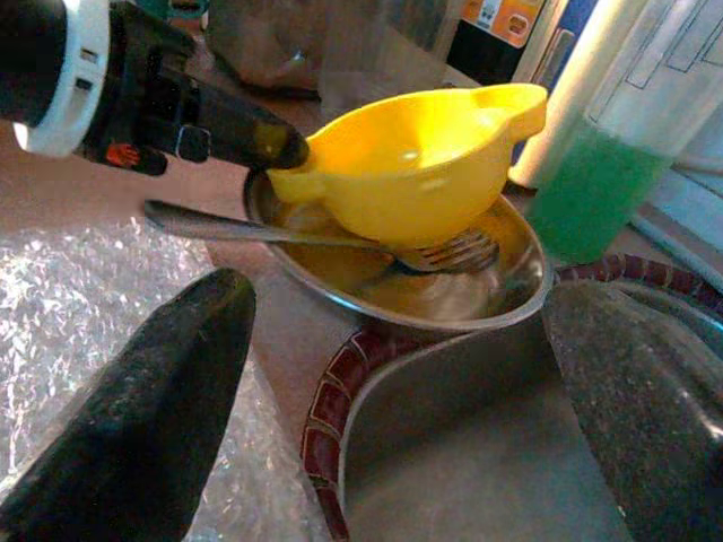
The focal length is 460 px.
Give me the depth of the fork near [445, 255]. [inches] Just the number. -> 9.4
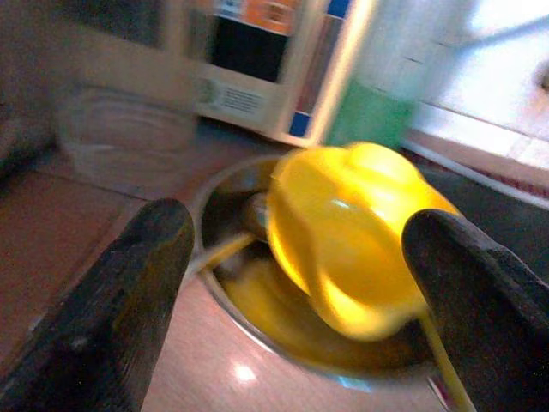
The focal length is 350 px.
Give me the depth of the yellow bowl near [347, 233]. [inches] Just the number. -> 6.4
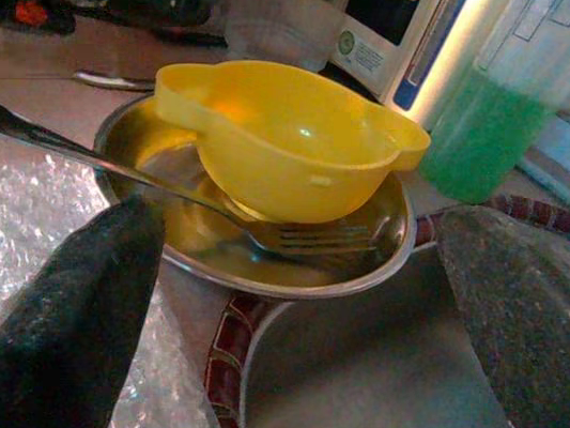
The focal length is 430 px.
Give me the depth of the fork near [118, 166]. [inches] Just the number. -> 7.0
